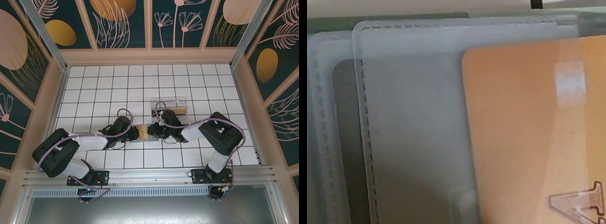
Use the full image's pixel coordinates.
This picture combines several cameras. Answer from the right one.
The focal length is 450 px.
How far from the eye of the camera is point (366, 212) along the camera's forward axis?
8.4 centimetres

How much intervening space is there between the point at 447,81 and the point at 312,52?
1.02 inches

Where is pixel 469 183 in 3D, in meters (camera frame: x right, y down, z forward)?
(0.003, 0.015, 0.092)

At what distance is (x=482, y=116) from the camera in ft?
0.305

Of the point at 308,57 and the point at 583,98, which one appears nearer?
the point at 308,57

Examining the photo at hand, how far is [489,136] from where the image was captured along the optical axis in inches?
3.68

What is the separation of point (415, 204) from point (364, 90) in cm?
2.4

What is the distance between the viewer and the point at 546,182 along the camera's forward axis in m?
0.099

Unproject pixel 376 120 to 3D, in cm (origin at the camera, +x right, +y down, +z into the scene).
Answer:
(-1.5, 0.2, 8.5)

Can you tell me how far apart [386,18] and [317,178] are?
0.116 feet

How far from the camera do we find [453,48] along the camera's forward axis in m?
0.091

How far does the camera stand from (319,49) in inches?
3.22

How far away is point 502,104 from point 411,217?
2.9cm

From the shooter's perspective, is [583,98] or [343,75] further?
[583,98]

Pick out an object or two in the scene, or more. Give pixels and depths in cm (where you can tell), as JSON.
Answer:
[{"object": "clear sleeve", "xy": [410, 127]}, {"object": "credit card", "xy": [556, 139], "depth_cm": 10.0}]

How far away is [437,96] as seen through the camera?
0.294ft

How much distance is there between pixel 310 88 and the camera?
81 millimetres
